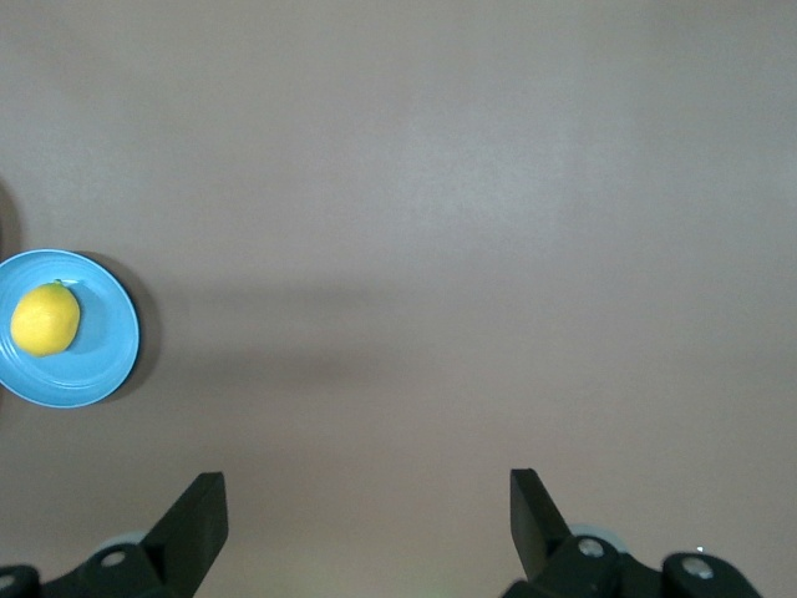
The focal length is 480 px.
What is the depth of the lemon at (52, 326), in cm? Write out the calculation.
Physical size ≈ 7.3 cm
Endpoints: (23, 297), (70, 344)
Size in the image = √((70 - 23)² + (344 - 297)²) = 66 px
Distance = focal length × physical size / size in the image = 480 × 7.3 / 66 = 53.1 cm
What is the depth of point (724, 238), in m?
0.604
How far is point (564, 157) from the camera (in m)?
0.585
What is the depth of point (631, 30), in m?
0.563
